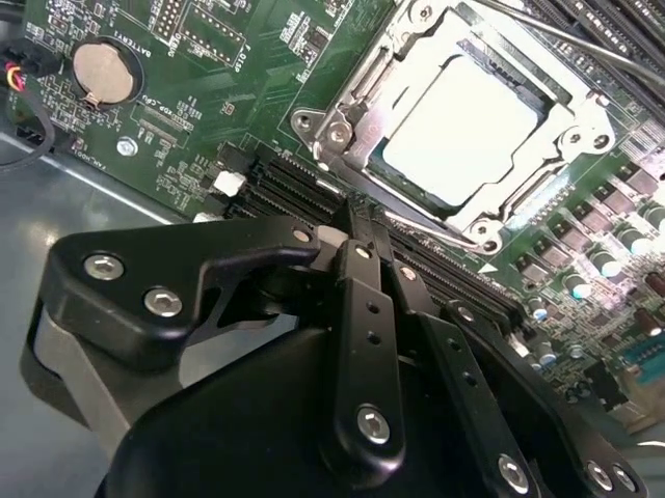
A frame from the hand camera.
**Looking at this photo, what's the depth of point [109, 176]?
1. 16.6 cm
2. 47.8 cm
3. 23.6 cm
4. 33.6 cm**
1. 16.6 cm

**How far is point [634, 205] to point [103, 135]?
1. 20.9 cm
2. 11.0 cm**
1. 20.9 cm

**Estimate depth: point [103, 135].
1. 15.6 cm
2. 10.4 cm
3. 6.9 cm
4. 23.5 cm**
1. 15.6 cm

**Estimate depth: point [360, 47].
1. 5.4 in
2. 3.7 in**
1. 5.4 in

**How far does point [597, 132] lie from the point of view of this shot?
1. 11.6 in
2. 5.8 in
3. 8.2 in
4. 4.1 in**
2. 5.8 in

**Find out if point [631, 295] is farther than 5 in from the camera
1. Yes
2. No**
1. Yes

